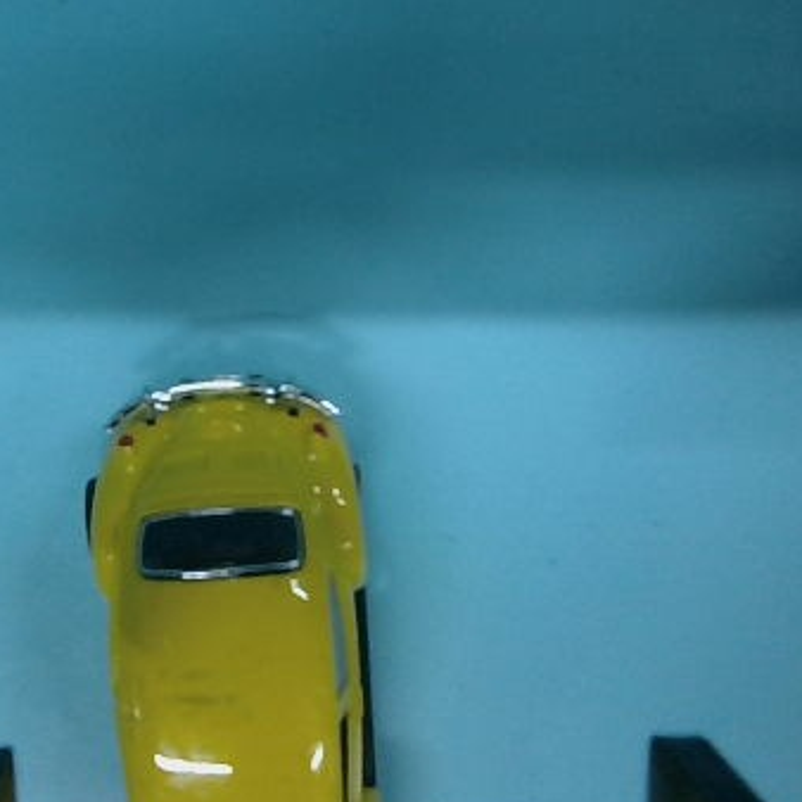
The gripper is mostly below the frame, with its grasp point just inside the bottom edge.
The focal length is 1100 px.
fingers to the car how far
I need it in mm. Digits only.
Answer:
40
